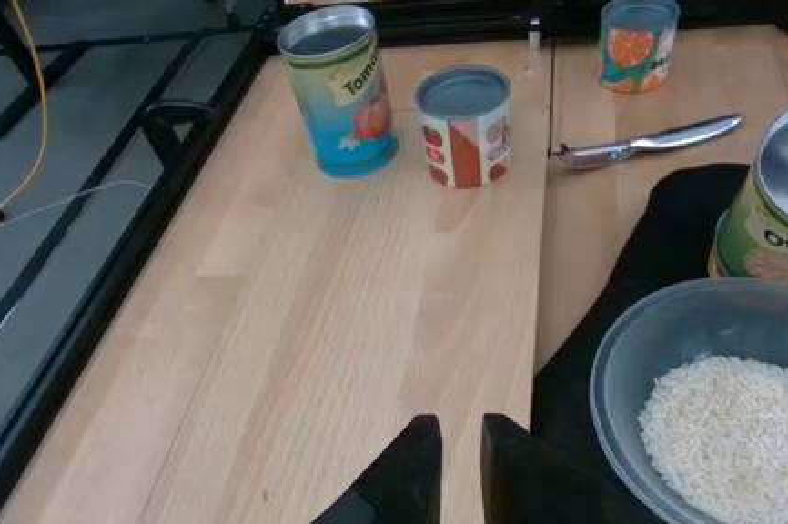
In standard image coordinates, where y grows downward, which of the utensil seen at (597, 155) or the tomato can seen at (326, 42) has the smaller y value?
the tomato can
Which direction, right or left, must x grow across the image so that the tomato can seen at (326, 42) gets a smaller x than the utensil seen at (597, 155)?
right
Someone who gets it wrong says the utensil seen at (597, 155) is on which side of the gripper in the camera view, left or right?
left
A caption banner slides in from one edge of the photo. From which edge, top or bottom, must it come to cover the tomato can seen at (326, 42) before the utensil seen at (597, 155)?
top
